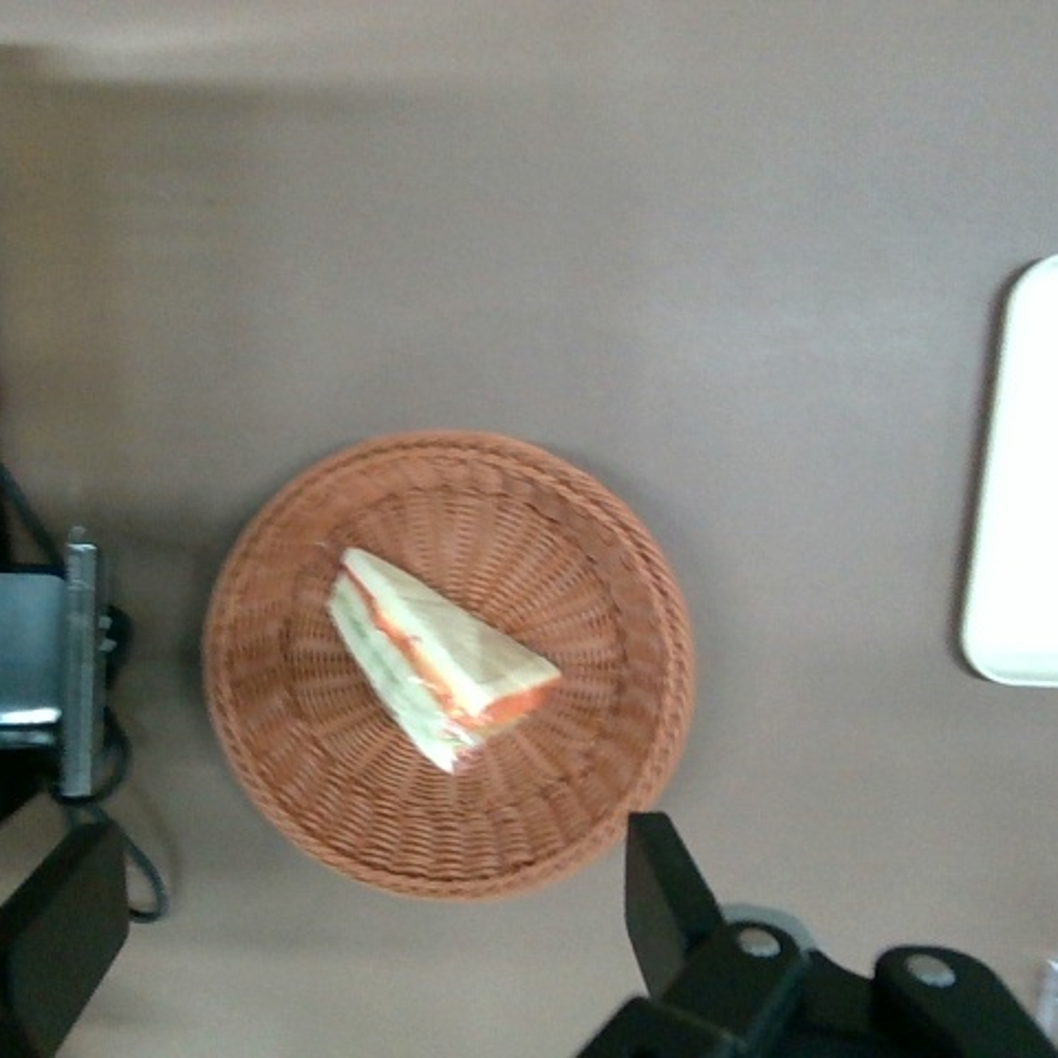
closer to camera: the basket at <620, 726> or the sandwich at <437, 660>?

The sandwich.

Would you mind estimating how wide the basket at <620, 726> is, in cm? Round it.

29 cm.

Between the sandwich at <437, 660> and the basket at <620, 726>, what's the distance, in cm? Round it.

15 cm.

